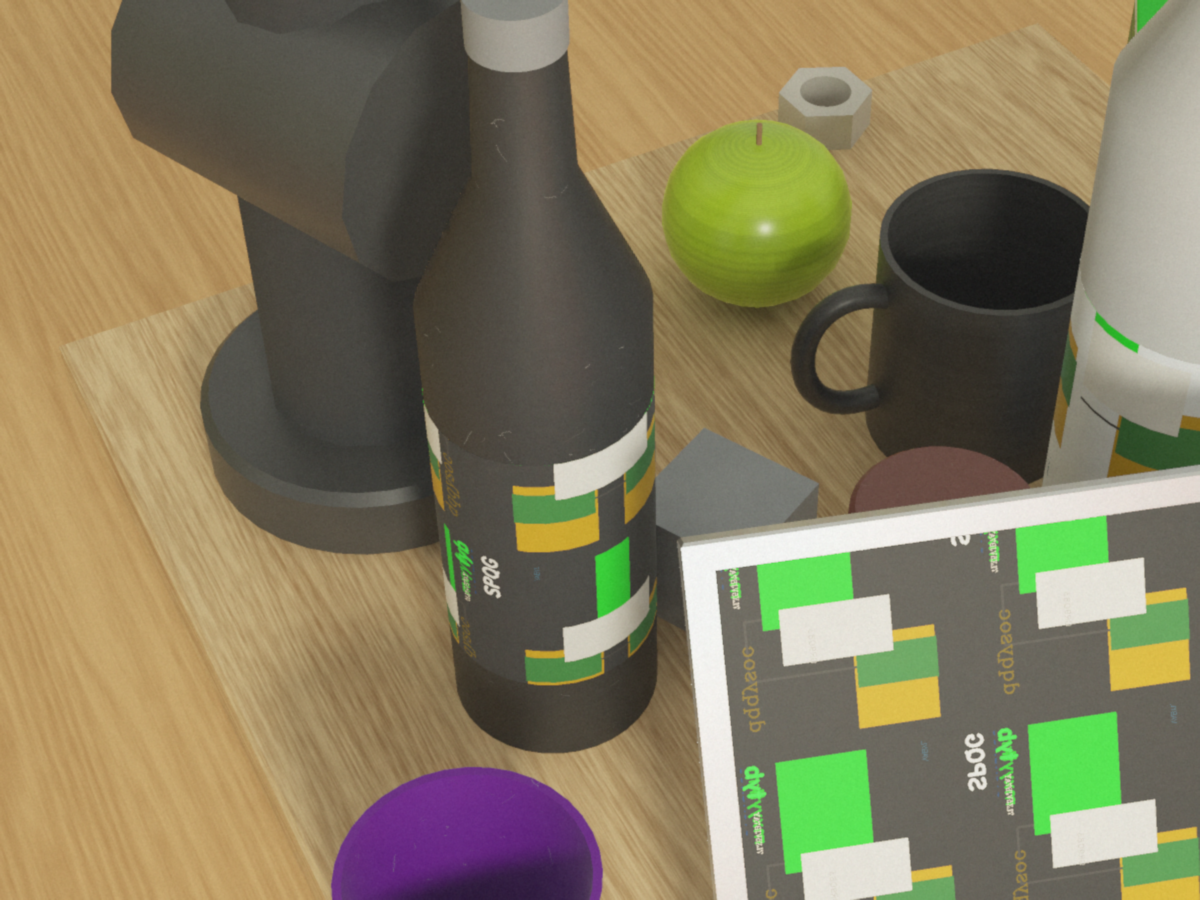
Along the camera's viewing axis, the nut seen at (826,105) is 106.5 centimetres out.
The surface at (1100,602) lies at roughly 64.9 centimetres from the camera.
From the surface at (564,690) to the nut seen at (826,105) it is 40.4 centimetres.
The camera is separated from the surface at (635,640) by 77.6 centimetres.
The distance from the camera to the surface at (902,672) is 64.7 centimetres.
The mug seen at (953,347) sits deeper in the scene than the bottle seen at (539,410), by 15.9 centimetres.
